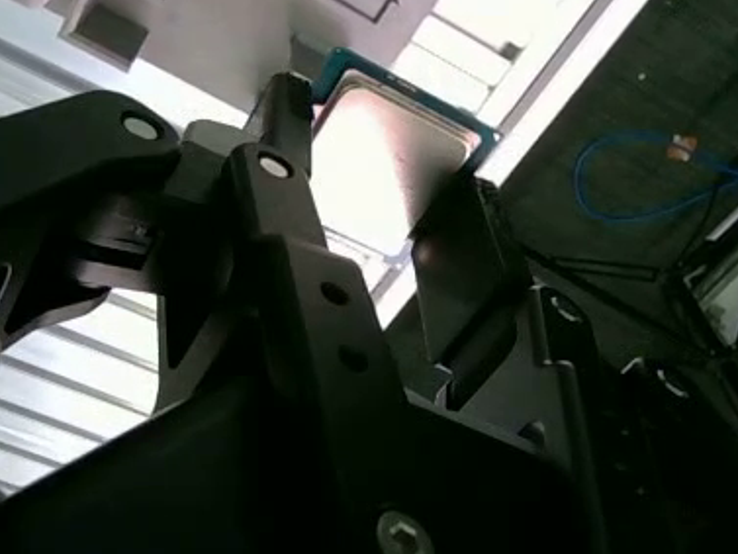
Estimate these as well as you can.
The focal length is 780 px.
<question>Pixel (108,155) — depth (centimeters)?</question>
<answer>9.7 centimeters</answer>
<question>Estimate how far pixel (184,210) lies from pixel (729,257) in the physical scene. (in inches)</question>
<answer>55.9 inches</answer>
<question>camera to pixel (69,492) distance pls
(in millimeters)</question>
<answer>63 millimeters</answer>
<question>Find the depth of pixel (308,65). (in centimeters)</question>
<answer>35.9 centimeters</answer>
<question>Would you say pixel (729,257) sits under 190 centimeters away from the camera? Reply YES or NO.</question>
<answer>YES</answer>
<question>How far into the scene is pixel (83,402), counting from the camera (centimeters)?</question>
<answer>50.3 centimeters</answer>
